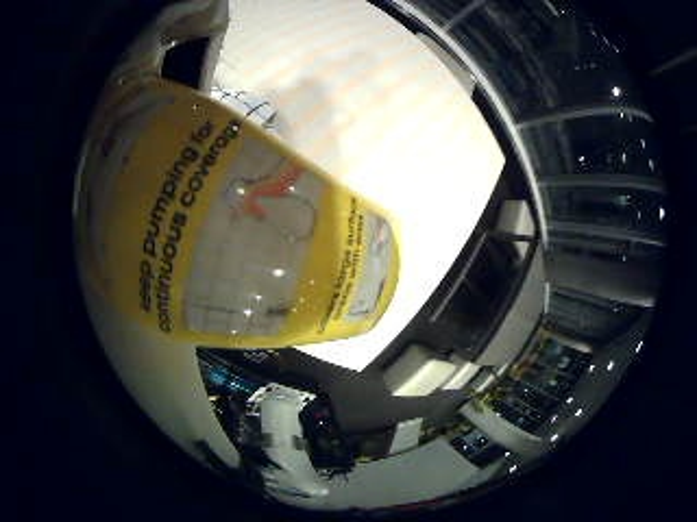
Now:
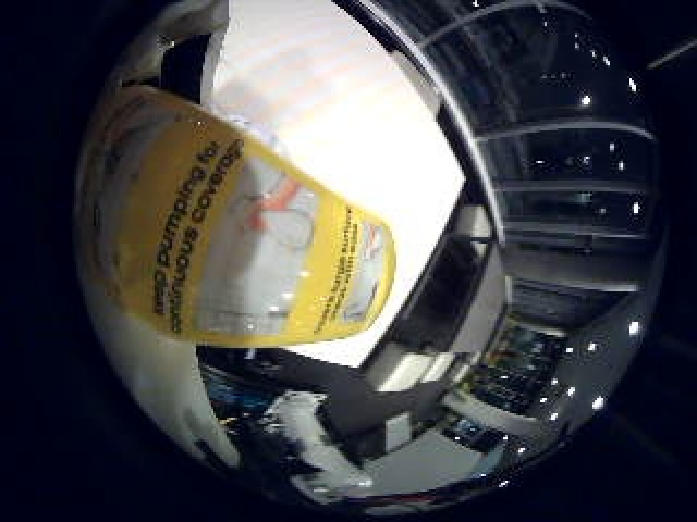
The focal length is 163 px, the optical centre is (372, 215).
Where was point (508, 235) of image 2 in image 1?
[552, 236]
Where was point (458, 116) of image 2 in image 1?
[496, 99]
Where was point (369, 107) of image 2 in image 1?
[381, 73]
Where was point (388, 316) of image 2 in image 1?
[402, 318]
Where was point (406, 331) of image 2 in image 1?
[431, 336]
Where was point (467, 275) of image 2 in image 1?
[506, 278]
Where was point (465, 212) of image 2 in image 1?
[506, 207]
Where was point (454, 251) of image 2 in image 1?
[492, 251]
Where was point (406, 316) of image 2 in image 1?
[433, 319]
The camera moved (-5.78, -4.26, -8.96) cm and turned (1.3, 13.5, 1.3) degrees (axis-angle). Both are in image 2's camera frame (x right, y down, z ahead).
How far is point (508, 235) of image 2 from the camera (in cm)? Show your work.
In image 1: (552, 236)
Lens distortion: too large to triangulate
Depth ~ 292.3 cm
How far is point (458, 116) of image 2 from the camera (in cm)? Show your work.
In image 1: (496, 99)
Lens distortion: too large to triangulate
Depth ~ 152.1 cm
